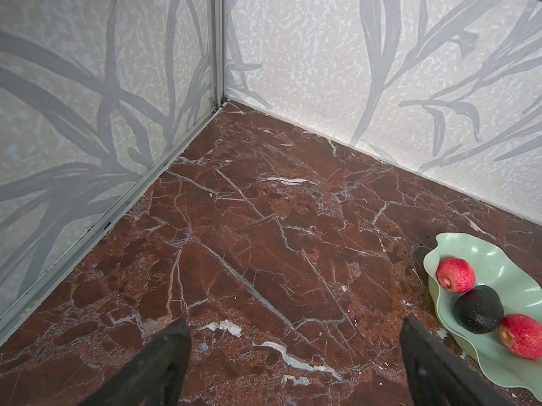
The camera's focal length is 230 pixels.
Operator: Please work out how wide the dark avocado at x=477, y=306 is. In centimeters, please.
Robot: The dark avocado at x=477, y=306: about 7.5 cm.
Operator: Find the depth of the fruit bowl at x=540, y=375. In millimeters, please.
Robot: The camera is 324 mm from the fruit bowl at x=540, y=375.
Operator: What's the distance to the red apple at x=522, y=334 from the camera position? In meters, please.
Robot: Estimated at 0.337 m.
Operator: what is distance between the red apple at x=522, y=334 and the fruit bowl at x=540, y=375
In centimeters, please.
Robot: Best guess: 5.1 cm.
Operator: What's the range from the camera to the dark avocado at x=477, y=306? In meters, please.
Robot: The depth is 0.357 m.
